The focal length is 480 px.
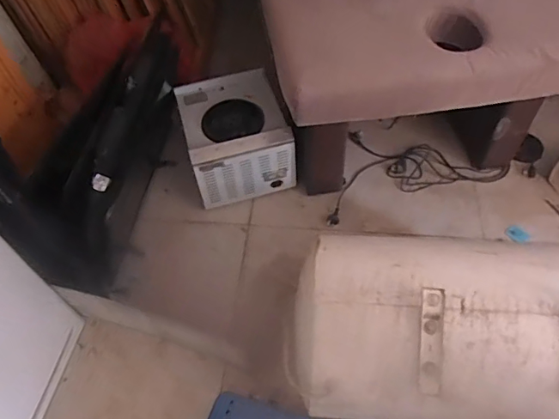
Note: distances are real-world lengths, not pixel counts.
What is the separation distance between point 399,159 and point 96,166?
1.004m

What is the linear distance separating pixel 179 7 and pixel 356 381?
5.050 ft

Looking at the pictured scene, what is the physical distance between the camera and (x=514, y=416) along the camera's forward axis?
3.228 feet

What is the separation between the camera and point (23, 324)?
1328 millimetres

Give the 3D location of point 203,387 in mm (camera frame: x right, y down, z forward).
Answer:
(-216, 503, 1349)

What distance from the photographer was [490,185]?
1618 mm

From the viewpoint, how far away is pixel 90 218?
126.1cm

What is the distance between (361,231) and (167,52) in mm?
959

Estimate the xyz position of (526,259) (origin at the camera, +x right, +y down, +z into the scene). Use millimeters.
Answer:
(541, 110, 1046)

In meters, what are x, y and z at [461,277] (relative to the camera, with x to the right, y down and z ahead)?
(0.385, 0.144, 1.011)

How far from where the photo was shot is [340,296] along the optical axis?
38.98 inches

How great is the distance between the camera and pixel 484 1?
1.201 meters

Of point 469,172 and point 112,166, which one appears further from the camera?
point 469,172

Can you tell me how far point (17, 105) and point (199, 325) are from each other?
35.84 inches

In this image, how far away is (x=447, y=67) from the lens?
43.05 inches

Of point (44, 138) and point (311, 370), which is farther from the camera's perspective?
point (44, 138)

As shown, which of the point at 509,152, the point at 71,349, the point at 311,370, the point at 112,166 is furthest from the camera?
the point at 509,152

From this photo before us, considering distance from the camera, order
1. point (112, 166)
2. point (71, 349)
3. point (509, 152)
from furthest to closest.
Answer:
point (509, 152)
point (71, 349)
point (112, 166)

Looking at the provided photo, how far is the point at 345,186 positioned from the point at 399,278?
0.681 m

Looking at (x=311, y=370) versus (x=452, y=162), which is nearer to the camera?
(x=311, y=370)

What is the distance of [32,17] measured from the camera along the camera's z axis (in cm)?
181.1

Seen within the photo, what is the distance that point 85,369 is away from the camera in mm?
1323

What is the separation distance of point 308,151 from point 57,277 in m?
0.844
